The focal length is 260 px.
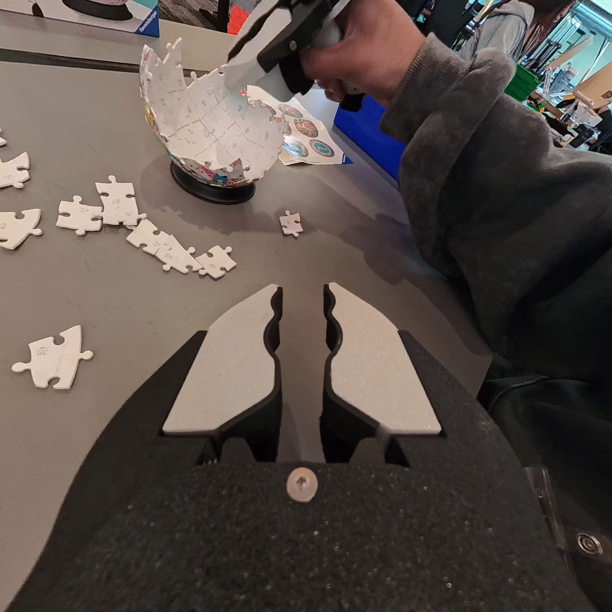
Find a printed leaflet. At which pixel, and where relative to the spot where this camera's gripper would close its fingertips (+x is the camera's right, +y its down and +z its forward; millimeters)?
(311, 139), offset (11, -271, 288)

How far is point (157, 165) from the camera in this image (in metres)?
0.27

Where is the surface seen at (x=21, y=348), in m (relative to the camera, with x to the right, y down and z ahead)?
(-0.171, 0.026, 0.154)

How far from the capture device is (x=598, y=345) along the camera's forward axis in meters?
0.24

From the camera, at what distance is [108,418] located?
6.02 inches

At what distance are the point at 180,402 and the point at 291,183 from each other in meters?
0.34

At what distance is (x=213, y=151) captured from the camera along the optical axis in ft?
0.95

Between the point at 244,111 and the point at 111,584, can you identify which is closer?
the point at 111,584

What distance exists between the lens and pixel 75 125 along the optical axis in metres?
0.26

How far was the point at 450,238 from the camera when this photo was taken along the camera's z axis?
30.7 centimetres

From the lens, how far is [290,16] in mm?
213

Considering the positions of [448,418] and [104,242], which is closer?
[448,418]

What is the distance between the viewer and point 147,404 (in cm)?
6.8

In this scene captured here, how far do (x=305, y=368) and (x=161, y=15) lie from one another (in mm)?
3064

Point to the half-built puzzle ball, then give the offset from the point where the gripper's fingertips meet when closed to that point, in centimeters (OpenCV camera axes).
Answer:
(212, 132), offset (-10.3, -18.3, 14.3)

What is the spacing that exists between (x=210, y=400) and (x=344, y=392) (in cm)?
3.6

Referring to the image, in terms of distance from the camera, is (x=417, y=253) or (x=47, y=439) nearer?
(x=47, y=439)

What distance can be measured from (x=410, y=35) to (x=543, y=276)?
261 mm

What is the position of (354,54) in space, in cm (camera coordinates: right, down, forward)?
(4.5, -23.1, 23.6)

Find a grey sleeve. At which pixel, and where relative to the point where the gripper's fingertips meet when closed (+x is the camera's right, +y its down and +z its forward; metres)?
(496, 165), offset (0.180, -0.122, 0.097)

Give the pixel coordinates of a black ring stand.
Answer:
[212, 190]
